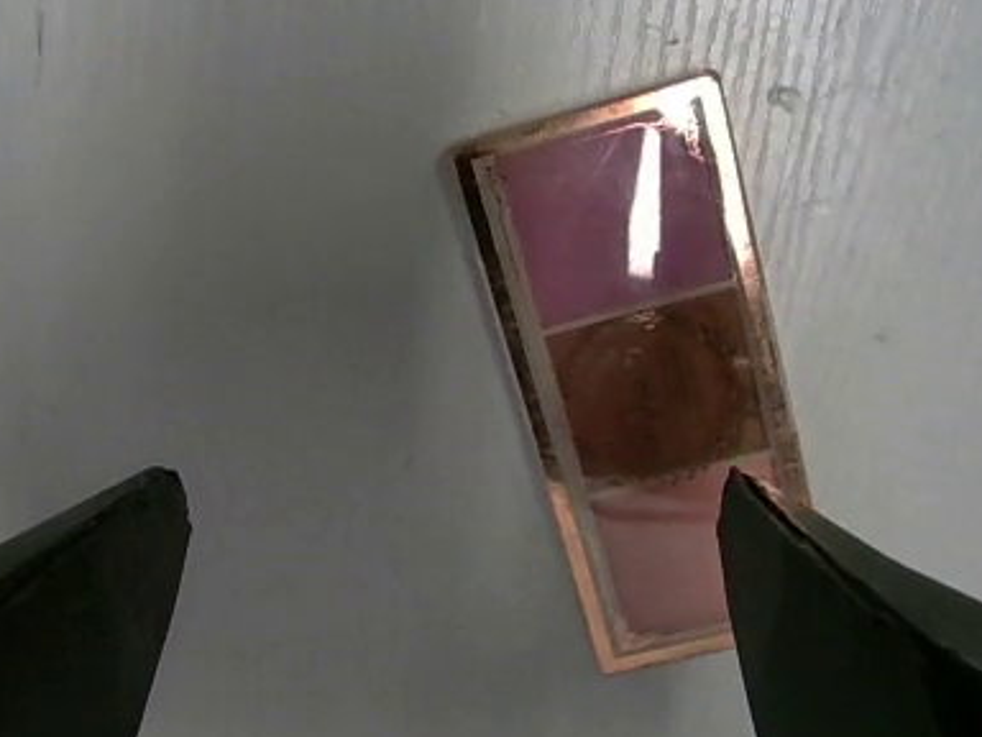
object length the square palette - 10.1 centimeters
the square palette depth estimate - 17.4 centimeters
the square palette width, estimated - 4.6 centimeters
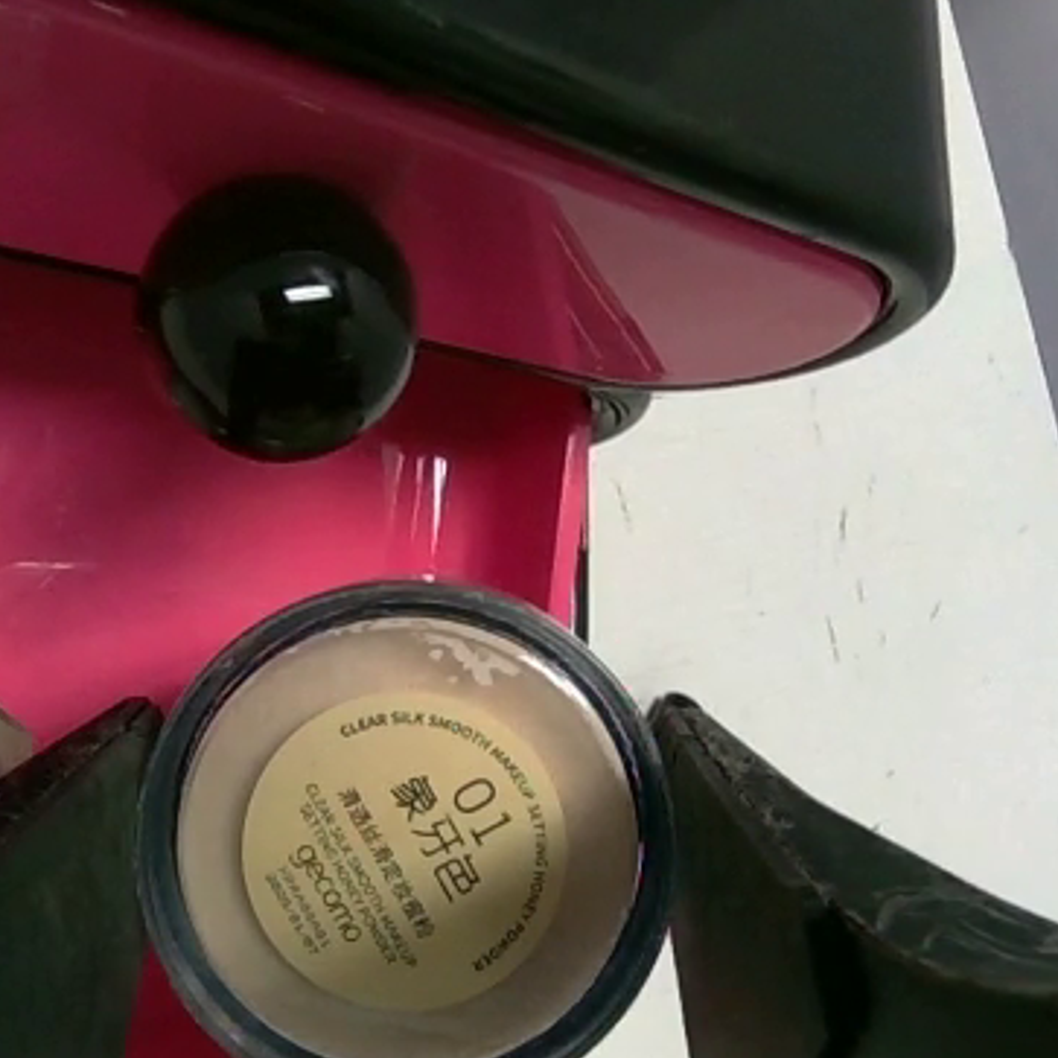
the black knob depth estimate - 11.5 centimeters
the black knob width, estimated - 2.7 centimeters
